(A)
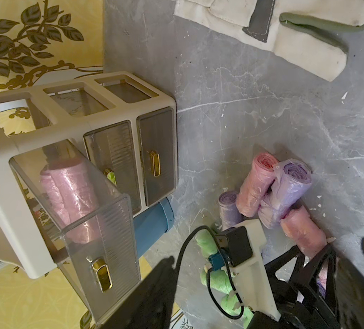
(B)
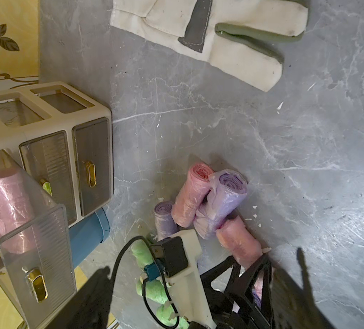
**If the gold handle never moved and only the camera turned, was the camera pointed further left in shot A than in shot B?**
yes

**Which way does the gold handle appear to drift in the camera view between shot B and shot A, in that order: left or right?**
right

